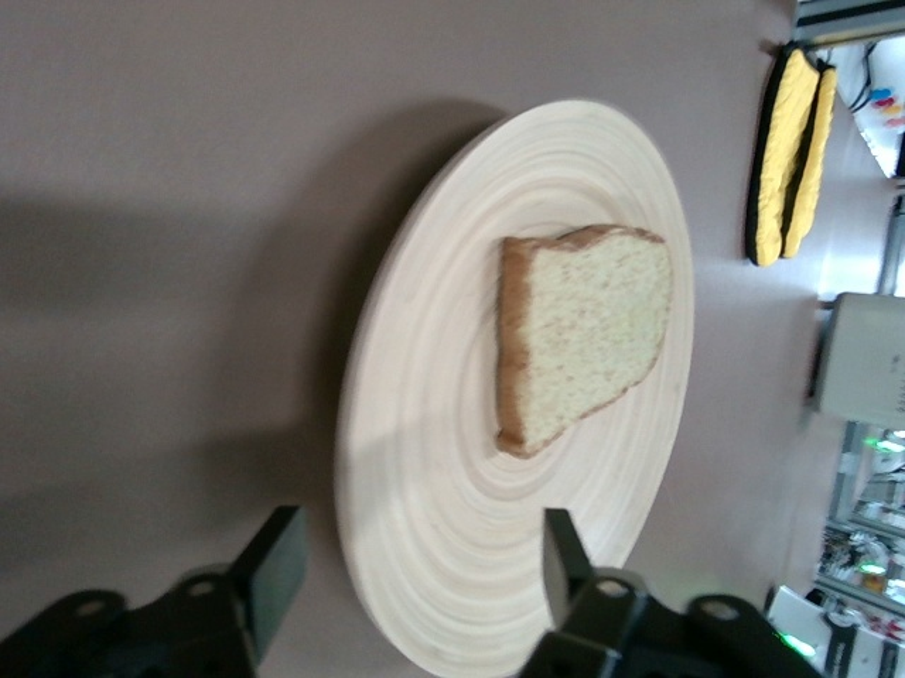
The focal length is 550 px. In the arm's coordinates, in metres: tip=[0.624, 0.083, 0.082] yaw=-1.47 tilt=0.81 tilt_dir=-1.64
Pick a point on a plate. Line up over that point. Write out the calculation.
Plate: at (441, 512)
Spot straight below the gripper: (336, 503)
Gap right in the picture ≈ 0.067 m
Gap up in the picture ≈ -0.036 m
Picture right, in the arm's axes = (cos(yaw), sin(yaw)) = (cos(-1.47), sin(-1.47)) = (0.101, -0.995)
Picture up, in the arm's axes = (-sin(yaw), cos(yaw)) = (0.995, 0.101)
Move = gap right * picture right + gap up * picture up = 0.067 * (0.101, -0.995) + (-0.036) * (0.995, 0.101) = (-0.029, -0.070) m
New position = tip + move = (0.624, 0.083) + (-0.029, -0.070) = (0.595, 0.013) m
Length of the move = sqrt((-0.029)^2 + (-0.070)^2) = 0.076 m
Lined up before moving (within 0.02 m)? 0.076 >= 0.02, so no
